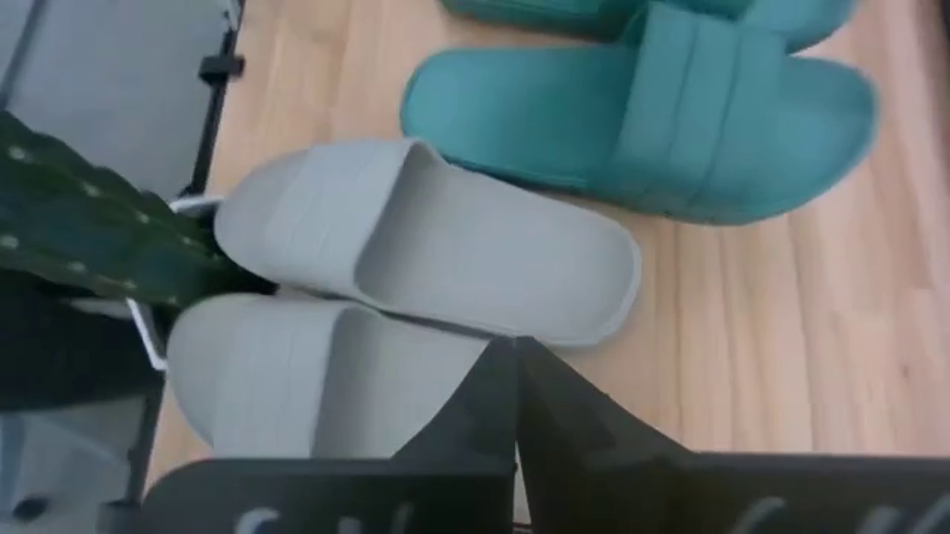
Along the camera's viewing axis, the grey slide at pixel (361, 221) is 24.5 centimetres out.
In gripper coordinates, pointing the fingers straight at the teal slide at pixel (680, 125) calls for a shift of 9.1 centimetres right and 4.0 centimetres up.
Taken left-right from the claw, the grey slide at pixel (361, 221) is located 6.6 centimetres left.
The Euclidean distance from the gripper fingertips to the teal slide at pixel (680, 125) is 17.8 centimetres.
